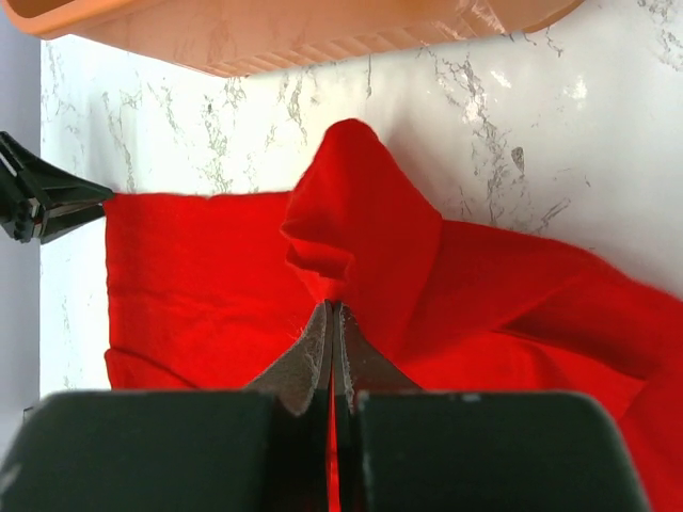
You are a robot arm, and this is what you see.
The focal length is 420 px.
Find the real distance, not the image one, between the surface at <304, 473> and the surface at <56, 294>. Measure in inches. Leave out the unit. 27.9
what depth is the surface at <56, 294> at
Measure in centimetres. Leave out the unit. 62.6
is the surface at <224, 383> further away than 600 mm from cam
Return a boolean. false
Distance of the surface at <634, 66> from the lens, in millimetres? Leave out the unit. 221
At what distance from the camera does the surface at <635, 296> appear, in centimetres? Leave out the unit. 21.8
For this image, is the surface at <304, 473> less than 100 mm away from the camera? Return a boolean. true
